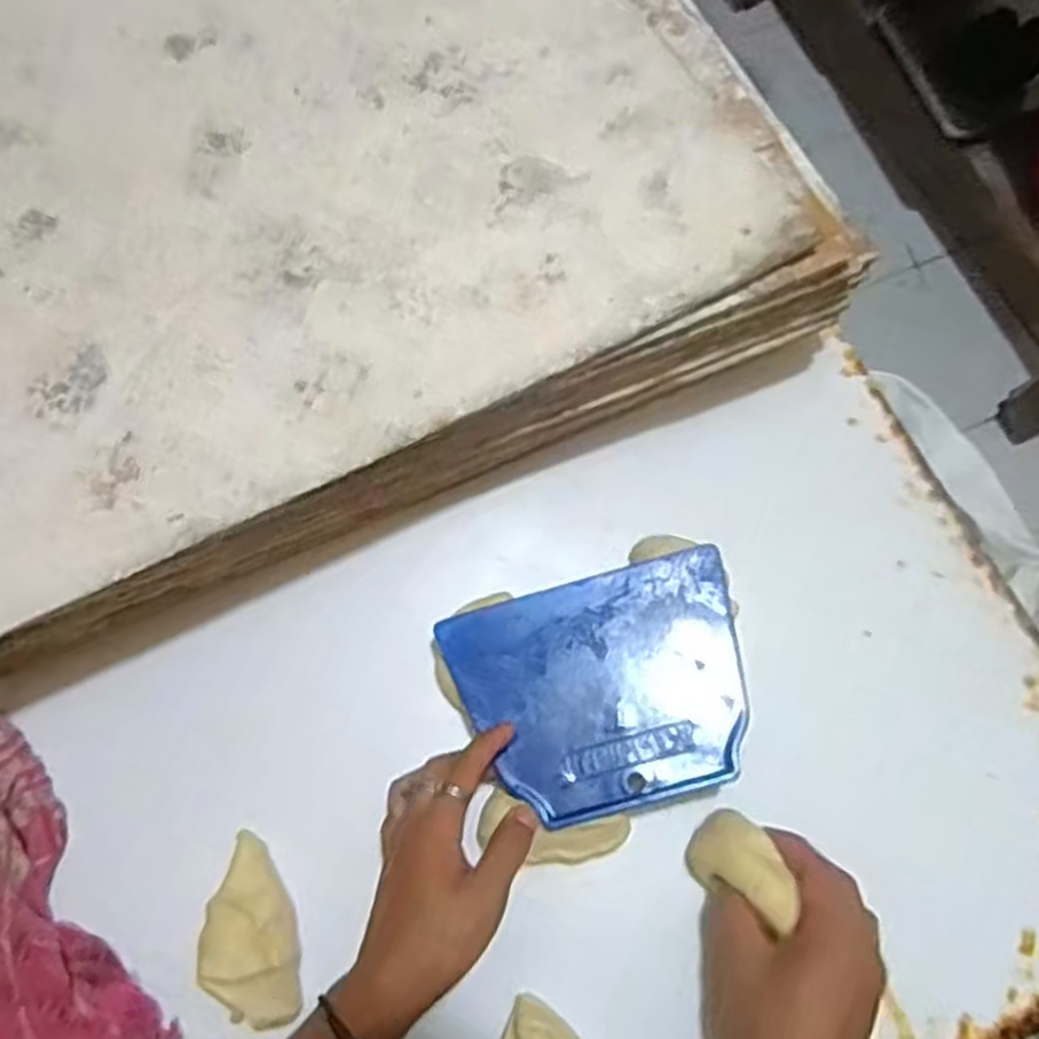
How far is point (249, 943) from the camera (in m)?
0.46
